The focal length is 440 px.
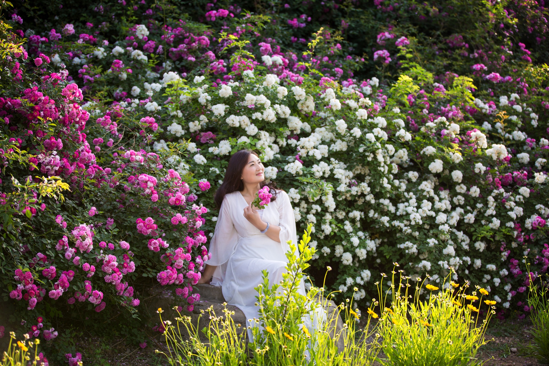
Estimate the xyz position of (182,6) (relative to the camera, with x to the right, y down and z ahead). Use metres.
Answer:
(-1.51, -2.91, 7.17)

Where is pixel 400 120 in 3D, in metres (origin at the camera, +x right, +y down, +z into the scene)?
(1.37, -0.68, 4.72)

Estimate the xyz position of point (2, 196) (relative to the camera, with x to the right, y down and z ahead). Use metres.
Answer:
(-1.40, 0.07, 2.25)

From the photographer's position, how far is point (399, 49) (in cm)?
732

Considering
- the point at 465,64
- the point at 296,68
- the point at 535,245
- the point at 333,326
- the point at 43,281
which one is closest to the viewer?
the point at 43,281

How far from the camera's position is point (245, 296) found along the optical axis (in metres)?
3.25

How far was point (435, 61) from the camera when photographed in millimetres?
6762

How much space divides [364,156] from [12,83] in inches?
123

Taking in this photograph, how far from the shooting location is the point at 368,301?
14.8 feet

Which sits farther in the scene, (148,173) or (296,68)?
(296,68)

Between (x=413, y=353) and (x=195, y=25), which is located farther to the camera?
(x=195, y=25)

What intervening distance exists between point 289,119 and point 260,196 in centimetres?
168

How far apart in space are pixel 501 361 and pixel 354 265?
4.82 feet

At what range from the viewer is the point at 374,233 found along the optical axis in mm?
4684

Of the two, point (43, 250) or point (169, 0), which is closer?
point (43, 250)

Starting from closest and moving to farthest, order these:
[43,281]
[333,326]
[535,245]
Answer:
[43,281] → [333,326] → [535,245]

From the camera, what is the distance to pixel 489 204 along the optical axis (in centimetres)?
471

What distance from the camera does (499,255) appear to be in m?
4.65

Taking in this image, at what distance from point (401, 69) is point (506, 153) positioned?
9.91 feet

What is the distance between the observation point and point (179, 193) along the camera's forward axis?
307cm

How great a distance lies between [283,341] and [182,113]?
9.44ft

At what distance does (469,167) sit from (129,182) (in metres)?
3.69

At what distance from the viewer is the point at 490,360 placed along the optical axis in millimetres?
3445
